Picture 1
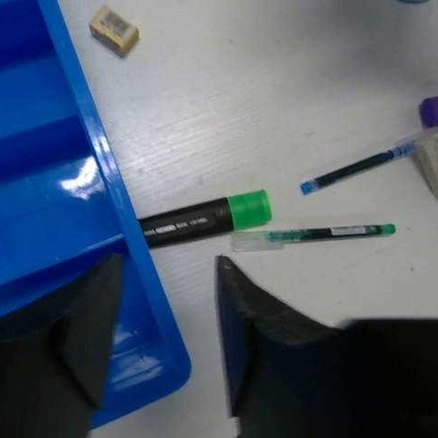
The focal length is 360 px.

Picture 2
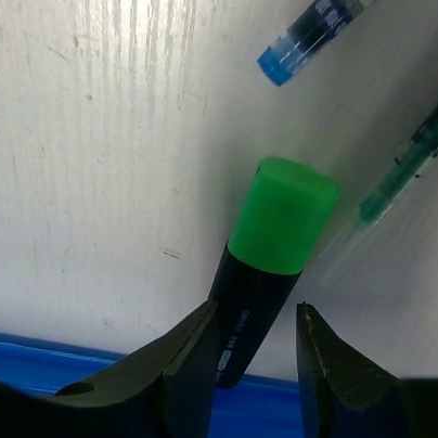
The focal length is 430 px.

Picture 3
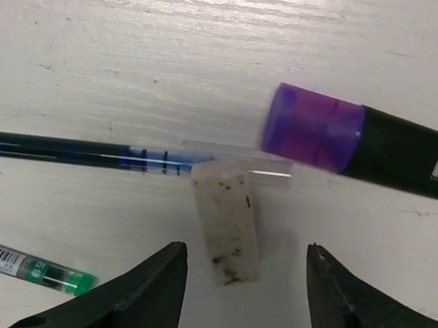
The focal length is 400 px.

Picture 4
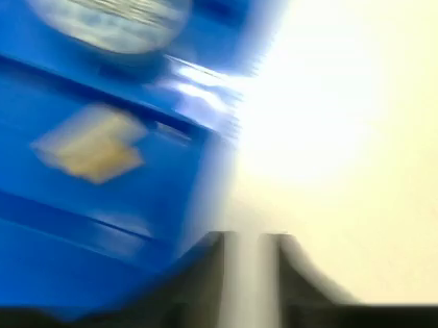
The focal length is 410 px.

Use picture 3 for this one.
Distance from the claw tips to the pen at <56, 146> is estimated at 8.1 cm.
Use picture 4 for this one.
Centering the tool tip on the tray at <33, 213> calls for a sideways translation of 14.7 cm to the left.
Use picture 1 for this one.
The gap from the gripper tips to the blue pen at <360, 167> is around 22.7 cm.
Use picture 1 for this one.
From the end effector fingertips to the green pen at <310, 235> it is 18.1 cm.
